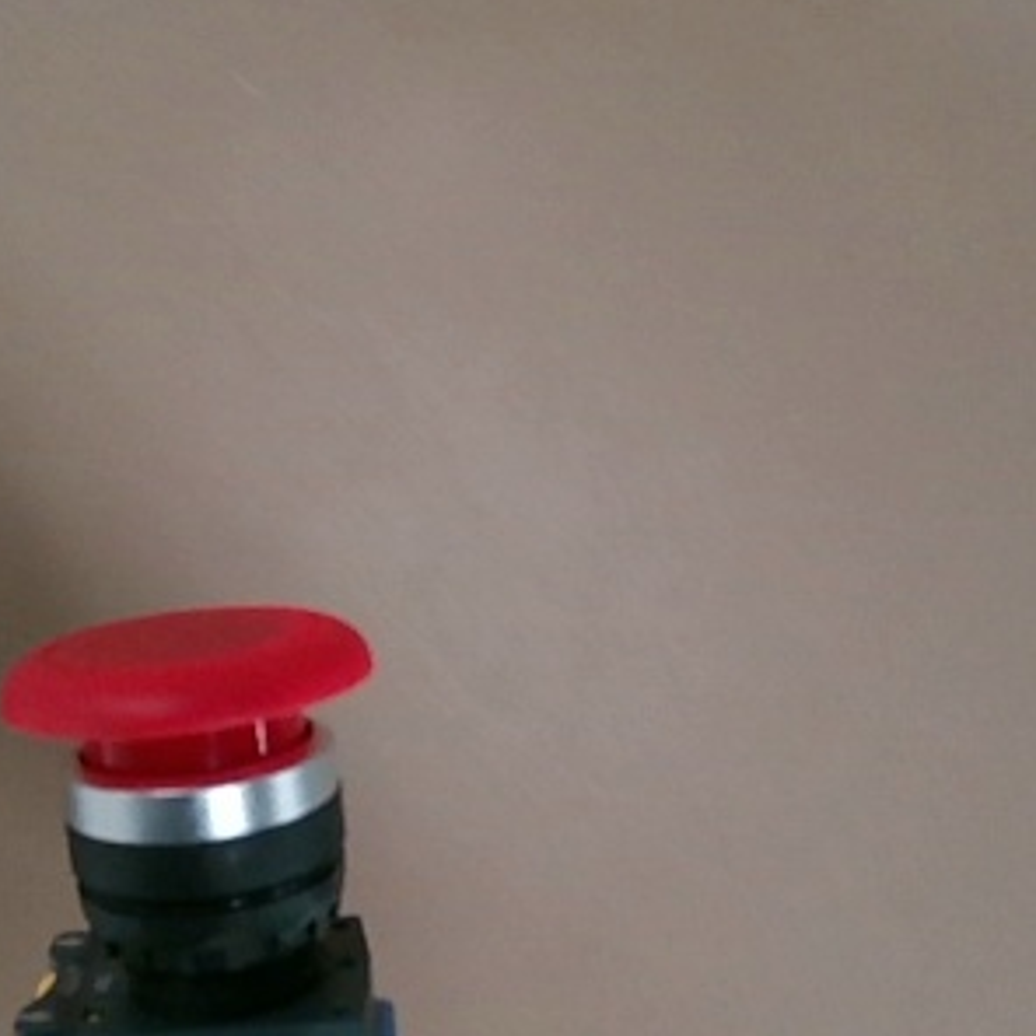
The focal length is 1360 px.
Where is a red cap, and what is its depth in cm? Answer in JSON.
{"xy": [187, 680], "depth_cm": 13.5}
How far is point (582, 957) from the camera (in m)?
0.358
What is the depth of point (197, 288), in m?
0.330
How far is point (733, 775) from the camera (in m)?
0.355
